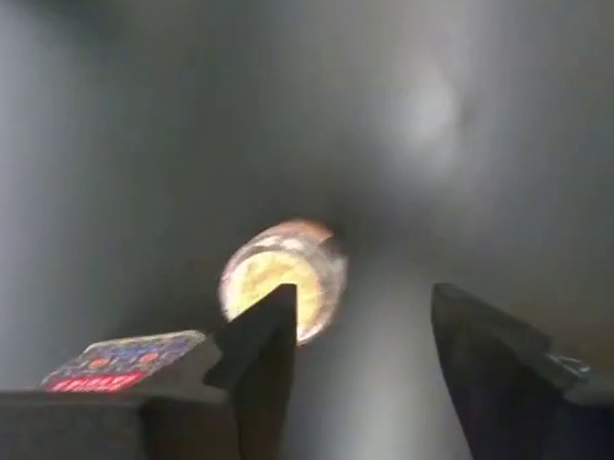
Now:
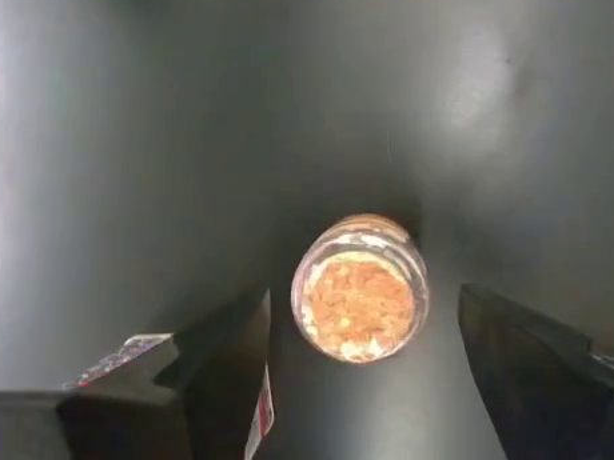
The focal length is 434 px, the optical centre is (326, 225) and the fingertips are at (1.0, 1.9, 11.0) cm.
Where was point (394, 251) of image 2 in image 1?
[310, 251]
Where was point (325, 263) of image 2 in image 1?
[247, 262]
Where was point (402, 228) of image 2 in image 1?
[328, 232]
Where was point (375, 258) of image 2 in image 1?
[289, 257]
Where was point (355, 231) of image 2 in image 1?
[278, 234]
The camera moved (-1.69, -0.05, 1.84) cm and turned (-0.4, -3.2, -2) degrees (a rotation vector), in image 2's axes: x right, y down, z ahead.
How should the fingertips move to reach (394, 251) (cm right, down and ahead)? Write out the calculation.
Match in image 1: (310, 251)
Lens distortion: small
Corrected for the turn = (310, 251) rotated by (0.4, 3.2, 2) degrees = (333, 248)
Parallax in x = 333 - 394 = -61 px
Pixels from centre = 333 - 326 = 7 px
Depth = (focal length · move right - pixels from centre · move ahead) / parallax = (434 · (-1.69) - 7 · 1.84) / (-61) = (-733.46 - 12.88) / (-61) = -746.34 / (-61) = 12.2 cm
Right of the camera = (x - centre x) · depth / focal length = (394 - 326) · 12.2 / 434 = 1.9 cm
Down from the camera = (y - centre y) · depth / focal length = (251 - 225) · 12.2 / 434 = 0.7 cm
Offset = (right, down, depth) - fingertips = (1.9, 0.7, 12.2) - (1.0, 1.9, 11.0) = (0.9, -1.2, 1.2) cm
Between the fingers? no
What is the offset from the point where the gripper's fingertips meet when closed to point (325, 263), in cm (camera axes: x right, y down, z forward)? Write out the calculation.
Match in image 1: (247, 262)
Lens distortion: small
Corrected for the turn = (247, 262) rotated by (0.4, 3.2, 2) degrees = (271, 256)
Parallax in x = 271 - 325 = -54 px
Pixels from centre = 271 - 326 = -55 px
Depth = (focal length · move right - pixels from centre · move ahead) / parallax = (434 · (-1.69) - (-55) · 1.84) / (-54) = (-733.46 - (-101.2)) / (-54) = -632.26 / (-54) = 11.7 cm
Right of the camera = (x - centre x) · depth / focal length = (325 - 326) · 11.7 / 434 = 0.0 cm
Down from the camera = (y - centre y) · depth / focal length = (263 - 225) · 11.7 / 434 = 1.0 cm
Offset = (right, down, depth) - fingertips = (0.0, 1.0, 11.7) - (1.0, 1.9, 11.0) = (-1.0, -0.9, 0.7) cm
Between the fingers? maybe
